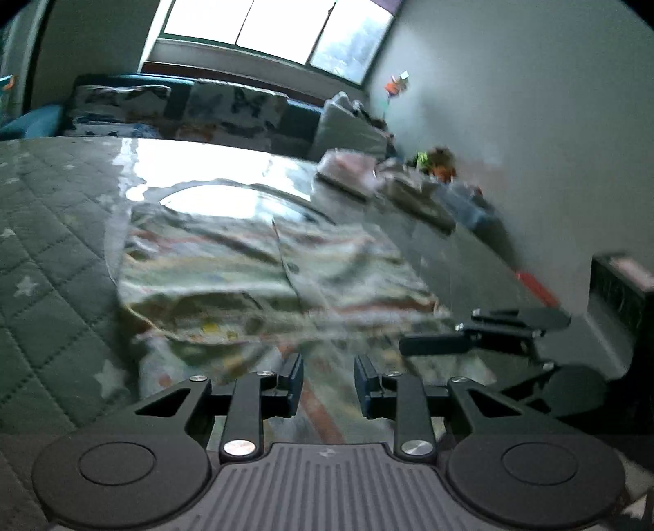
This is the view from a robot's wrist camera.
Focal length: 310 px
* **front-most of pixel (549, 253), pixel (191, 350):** pixel (191, 350)
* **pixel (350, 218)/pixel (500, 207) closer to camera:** pixel (350, 218)
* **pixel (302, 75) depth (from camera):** 7.4 ft
